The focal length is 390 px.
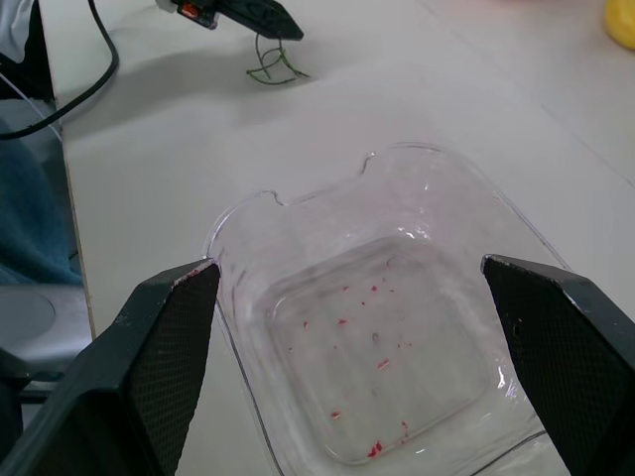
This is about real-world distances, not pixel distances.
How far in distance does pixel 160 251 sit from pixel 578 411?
0.818 feet

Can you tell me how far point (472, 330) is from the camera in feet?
0.76

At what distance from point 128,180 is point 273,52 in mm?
188

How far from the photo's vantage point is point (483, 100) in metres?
0.34

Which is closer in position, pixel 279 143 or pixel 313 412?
pixel 313 412

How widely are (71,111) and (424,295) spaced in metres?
0.33

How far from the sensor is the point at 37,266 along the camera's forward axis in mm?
785

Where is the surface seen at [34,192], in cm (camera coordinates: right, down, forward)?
(-57.1, -9.1, 78.5)

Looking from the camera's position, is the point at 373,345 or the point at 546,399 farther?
the point at 373,345

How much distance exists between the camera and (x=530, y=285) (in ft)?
0.27

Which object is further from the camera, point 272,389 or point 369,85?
point 369,85

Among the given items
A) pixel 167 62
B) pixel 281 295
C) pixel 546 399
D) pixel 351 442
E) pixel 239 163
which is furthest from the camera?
pixel 167 62

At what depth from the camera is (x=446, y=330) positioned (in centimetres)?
23.2

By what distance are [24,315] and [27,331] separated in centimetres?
1.6

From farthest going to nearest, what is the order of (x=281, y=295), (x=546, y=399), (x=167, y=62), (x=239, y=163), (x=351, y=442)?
(x=167, y=62) > (x=239, y=163) > (x=281, y=295) > (x=351, y=442) > (x=546, y=399)

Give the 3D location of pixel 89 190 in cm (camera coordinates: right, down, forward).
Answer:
(-17.1, -3.5, 29.3)

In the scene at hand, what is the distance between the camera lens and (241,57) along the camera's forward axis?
0.37m

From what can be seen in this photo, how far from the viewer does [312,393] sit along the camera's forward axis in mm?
215

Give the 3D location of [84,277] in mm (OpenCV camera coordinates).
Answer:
(-154, 26, 258)

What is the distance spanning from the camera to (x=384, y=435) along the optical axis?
0.670ft

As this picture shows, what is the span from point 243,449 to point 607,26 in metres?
0.51

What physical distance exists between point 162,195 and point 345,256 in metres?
0.14

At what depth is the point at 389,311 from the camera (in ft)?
0.78
